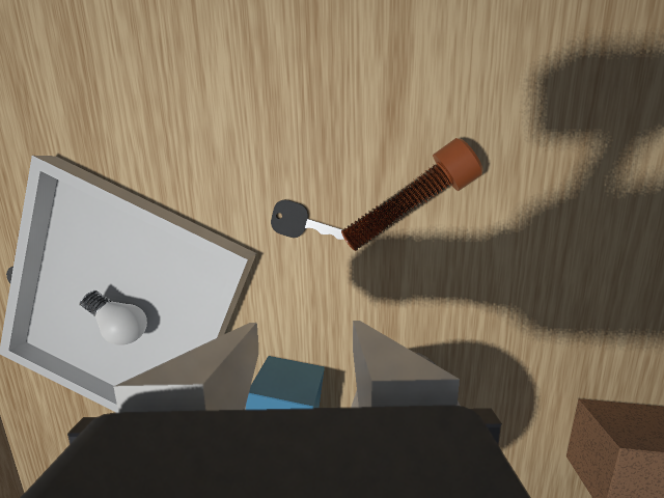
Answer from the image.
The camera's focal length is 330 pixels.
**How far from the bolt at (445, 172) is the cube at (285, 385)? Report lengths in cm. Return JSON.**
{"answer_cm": 16.1}

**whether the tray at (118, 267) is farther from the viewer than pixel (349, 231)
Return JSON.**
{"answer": true}

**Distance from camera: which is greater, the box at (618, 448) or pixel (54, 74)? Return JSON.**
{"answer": "pixel (54, 74)"}

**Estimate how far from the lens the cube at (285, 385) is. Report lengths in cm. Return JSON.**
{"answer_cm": 21.3}

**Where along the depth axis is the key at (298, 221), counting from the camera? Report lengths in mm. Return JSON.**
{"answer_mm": 211}

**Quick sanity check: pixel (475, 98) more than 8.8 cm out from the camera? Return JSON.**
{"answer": true}

